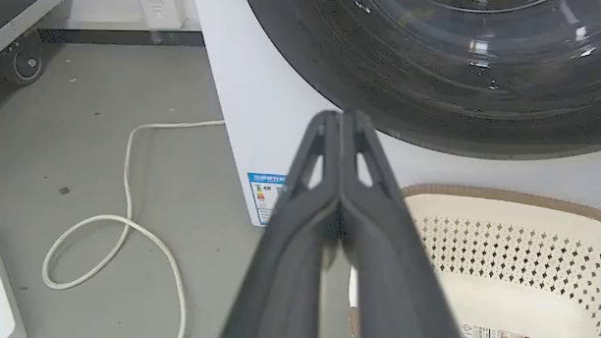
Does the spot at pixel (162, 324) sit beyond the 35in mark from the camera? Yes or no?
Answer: No
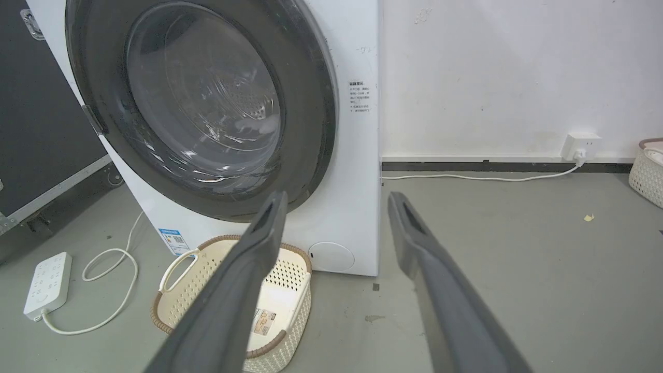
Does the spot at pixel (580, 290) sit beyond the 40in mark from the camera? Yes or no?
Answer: No
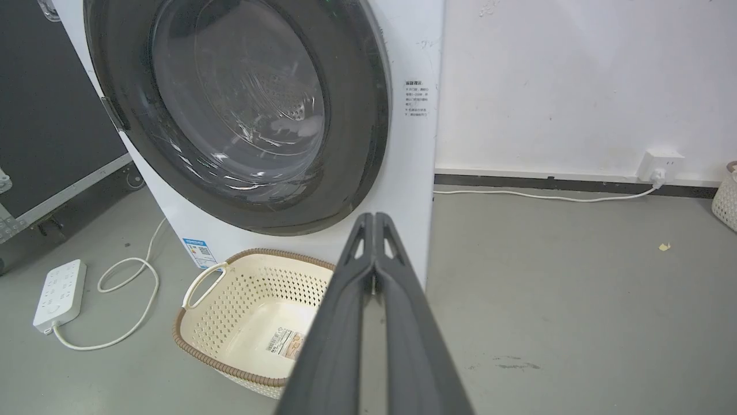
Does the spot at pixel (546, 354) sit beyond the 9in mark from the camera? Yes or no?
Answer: Yes
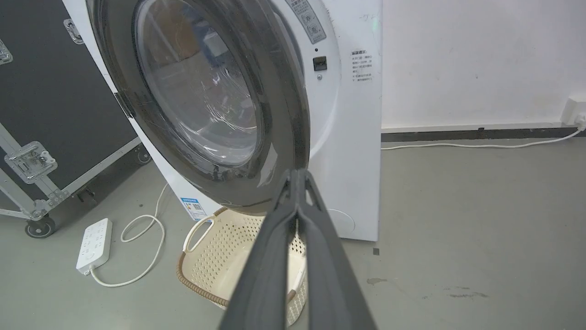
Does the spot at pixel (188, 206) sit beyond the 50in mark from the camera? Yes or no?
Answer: No
